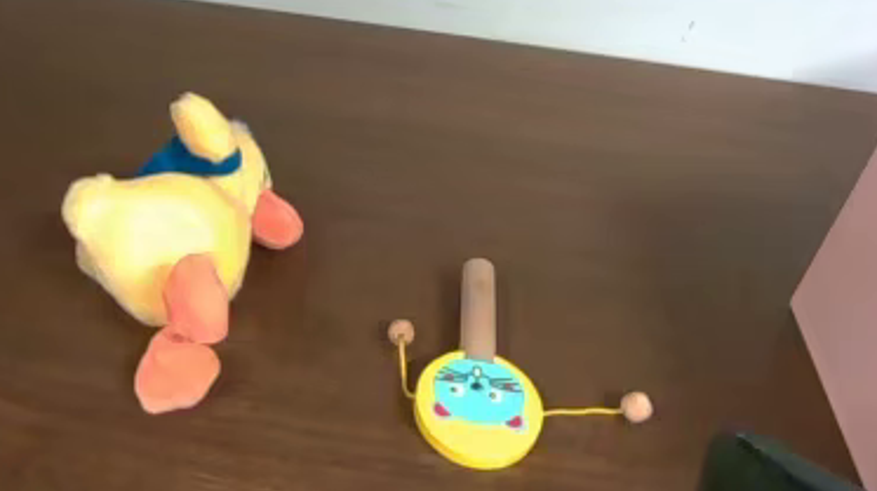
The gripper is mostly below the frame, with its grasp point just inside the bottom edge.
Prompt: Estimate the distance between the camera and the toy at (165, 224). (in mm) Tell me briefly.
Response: I'd say 305 millimeters.

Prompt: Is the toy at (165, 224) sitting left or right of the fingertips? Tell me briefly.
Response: Left, as far as I can tell.

